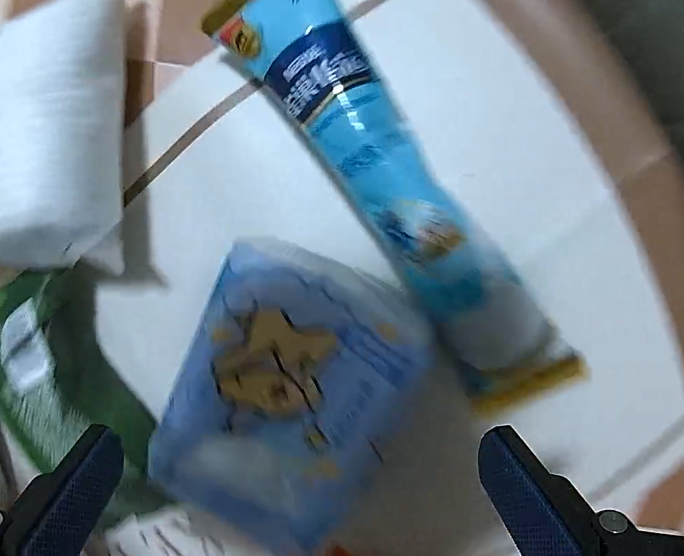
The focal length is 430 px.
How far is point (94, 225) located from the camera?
5.46 inches

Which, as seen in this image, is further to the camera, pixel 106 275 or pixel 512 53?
pixel 106 275

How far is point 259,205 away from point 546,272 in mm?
127

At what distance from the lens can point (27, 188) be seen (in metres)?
0.124

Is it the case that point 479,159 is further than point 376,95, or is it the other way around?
point 479,159

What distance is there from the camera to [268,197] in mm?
176

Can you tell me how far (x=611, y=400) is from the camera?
0.180m

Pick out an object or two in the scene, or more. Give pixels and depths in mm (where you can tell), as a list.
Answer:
- white pillow-shaped pack (25,140): 122 mm
- blue box-shaped pack (296,390)
- long light-blue packet (373,140): 148 mm

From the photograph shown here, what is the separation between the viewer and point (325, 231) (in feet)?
0.581

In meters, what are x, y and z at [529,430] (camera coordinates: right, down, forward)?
(0.092, 0.071, 0.183)

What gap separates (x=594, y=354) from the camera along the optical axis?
0.581ft

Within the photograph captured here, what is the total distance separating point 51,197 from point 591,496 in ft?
0.963

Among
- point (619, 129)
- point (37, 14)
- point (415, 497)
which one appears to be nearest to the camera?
point (37, 14)

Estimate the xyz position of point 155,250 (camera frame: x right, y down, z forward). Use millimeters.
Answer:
(-84, -13, 181)

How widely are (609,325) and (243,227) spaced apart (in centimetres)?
17.4

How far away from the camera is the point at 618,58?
0.145 metres

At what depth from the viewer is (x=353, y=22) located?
163 millimetres

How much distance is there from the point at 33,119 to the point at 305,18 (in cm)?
11.0
